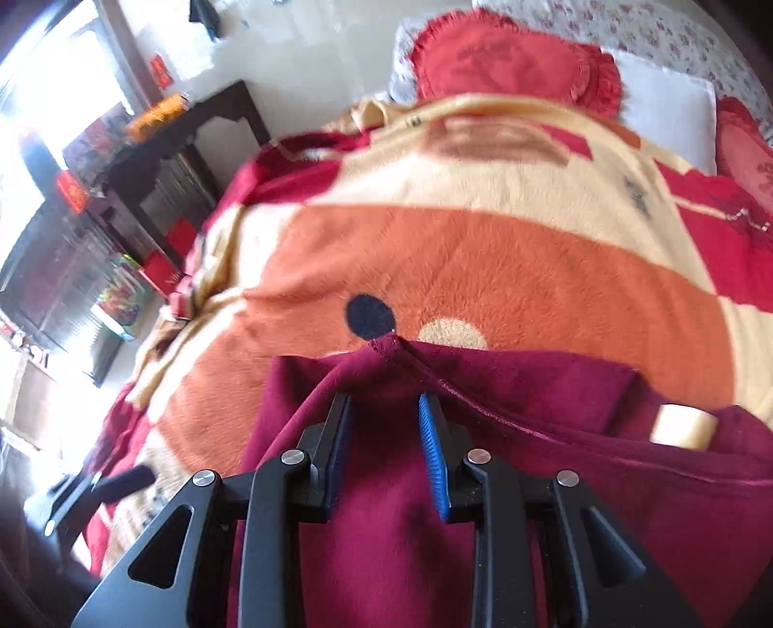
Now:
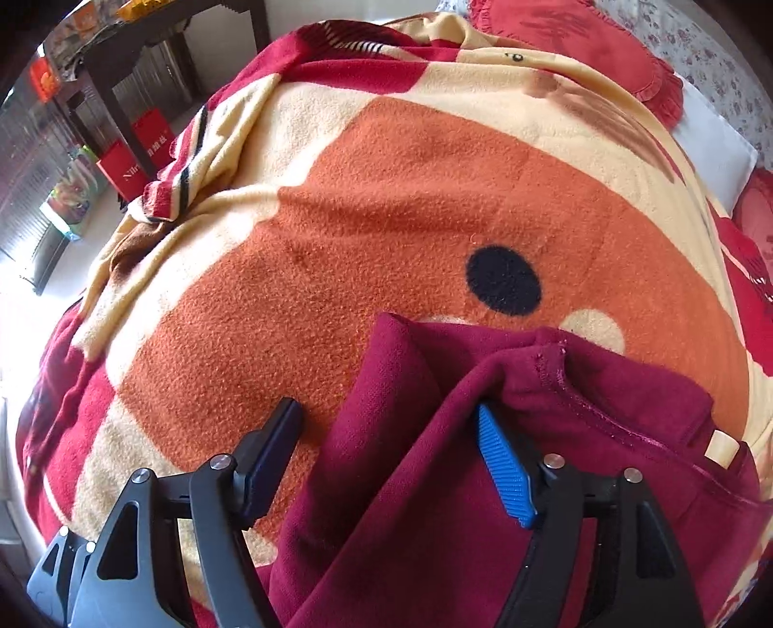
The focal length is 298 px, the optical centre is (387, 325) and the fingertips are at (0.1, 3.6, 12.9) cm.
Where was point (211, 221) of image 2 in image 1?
[210, 317]
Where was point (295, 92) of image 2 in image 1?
[254, 215]
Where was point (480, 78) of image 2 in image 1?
[382, 156]
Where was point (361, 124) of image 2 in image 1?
[288, 233]
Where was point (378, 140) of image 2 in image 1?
[295, 243]
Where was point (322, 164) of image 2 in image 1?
[266, 269]
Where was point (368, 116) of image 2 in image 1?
[293, 226]
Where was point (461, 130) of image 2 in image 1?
[347, 216]
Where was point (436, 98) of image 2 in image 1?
[341, 192]
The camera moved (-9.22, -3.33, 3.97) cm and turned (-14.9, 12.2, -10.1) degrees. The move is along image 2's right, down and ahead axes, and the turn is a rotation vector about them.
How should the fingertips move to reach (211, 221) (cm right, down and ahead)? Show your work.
In image 1: (210, 317)
Lens distortion: too large to triangulate
Depth ≈ 14.6 cm
Right of the camera ≈ -10.4 cm
Down from the camera ≈ -6.1 cm
Offset = (right, down, depth) - fingertips = (-10.4, -6.1, 14.6) - (0.1, 3.6, 12.9) = (-10.5, -9.7, 1.7) cm
If I closed now, would that point be between the fingertips? no
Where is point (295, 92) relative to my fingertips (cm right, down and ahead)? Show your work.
In image 1: (254, 215)
Lens distortion: noticeable, but triangulation still works here
With the camera's turn undone = (254, 215) rotated by (14.9, -12.2, 10.1) degrees = (173, 53)
Parallax in x = 173 - 295 = -122 px
Pixels from centre = 173 - 387 = -214 px
Depth = (focal length × move right - pixels from centre × move ahead) / parallax = (298 × (-9.22) - (-214) × 3.97) / (-122) = (-2747.56 - (-849.58)) / (-122) = -1897.98 / (-122) = 15.6 cm
Right of the camera ≈ -6.5 cm
Down from the camera ≈ -16.5 cm
Offset = (right, down, depth) - fingertips = (-6.5, -16.5, 15.6) - (0.1, 3.6, 12.9) = (-6.6, -20.1, 2.7) cm
If I closed now, would that point be between the fingertips? no
